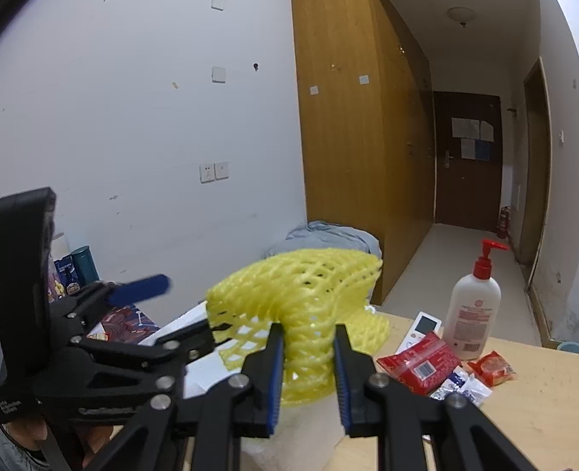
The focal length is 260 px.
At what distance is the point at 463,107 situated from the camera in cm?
280.4

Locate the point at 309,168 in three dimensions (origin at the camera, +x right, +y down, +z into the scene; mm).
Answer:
(137, -471, 1795)

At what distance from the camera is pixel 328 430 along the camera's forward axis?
0.188m

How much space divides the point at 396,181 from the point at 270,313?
1808 mm

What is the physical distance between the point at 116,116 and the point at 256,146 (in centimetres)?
81.5

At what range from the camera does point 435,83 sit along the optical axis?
9.651ft

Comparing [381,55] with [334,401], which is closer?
[334,401]

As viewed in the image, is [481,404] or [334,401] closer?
[334,401]

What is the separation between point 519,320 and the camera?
4.122 ft

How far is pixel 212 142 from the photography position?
1210mm

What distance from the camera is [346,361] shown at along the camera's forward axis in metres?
0.086

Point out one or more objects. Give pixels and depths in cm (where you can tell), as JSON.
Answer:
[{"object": "table", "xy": [562, 400]}, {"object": "red pump", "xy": [475, 311], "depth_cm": 29.1}, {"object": "net", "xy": [307, 298]}, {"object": "box", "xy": [290, 455], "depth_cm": 13.5}, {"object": "remote", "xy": [424, 326], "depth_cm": 39.4}]

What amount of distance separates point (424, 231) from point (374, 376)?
10.633 feet

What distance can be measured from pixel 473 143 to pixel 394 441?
407.5 cm

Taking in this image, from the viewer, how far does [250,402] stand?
0.225ft

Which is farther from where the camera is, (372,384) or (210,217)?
(210,217)

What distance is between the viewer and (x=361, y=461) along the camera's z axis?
0.203m

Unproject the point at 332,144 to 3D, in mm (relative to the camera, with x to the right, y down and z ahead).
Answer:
(271, -604, 1633)
